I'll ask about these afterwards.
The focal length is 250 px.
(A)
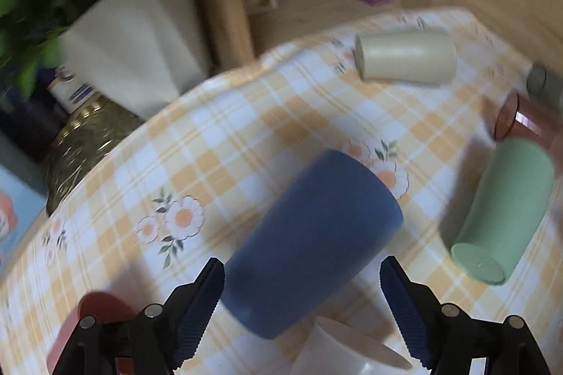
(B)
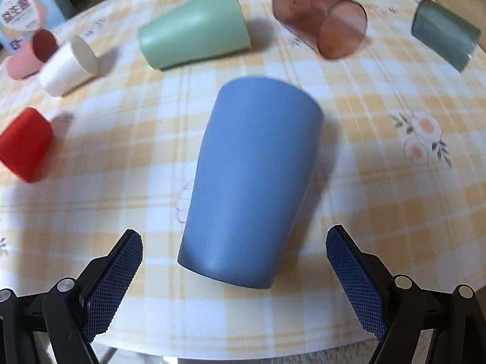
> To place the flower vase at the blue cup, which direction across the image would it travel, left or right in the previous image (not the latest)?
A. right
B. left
A. right
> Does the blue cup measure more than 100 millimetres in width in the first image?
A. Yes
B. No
B. No
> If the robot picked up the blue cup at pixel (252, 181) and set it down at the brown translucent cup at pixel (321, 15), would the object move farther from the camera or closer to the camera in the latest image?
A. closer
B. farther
B. farther
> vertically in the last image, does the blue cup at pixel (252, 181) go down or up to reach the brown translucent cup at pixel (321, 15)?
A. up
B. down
A. up
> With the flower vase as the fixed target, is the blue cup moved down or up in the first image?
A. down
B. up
B. up
